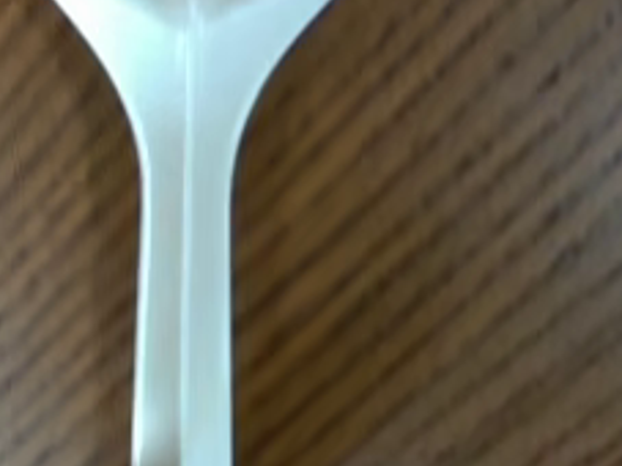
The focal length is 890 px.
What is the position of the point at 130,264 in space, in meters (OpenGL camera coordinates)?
(-0.018, -0.003, -0.086)

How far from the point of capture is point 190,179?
81 millimetres

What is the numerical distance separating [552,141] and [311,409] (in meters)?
0.036

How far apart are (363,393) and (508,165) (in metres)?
0.027

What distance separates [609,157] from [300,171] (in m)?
0.029

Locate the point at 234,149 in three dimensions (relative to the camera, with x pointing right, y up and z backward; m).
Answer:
(-0.007, 0.008, -0.081)

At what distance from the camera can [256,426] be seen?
9.3 centimetres

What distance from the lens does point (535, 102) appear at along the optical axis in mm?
86

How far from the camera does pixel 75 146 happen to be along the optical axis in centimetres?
8.2

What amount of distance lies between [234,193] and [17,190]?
0.81 inches

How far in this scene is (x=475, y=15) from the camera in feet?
0.272

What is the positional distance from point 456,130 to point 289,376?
3.0 centimetres

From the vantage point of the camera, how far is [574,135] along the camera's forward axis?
0.288 feet

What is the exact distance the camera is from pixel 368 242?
8.8 centimetres

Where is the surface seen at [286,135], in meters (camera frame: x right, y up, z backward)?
(-0.003, 0.009, -0.084)

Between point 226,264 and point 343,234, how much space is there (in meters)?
0.012

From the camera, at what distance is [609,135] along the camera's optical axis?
0.088 meters

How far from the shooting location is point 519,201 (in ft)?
0.292
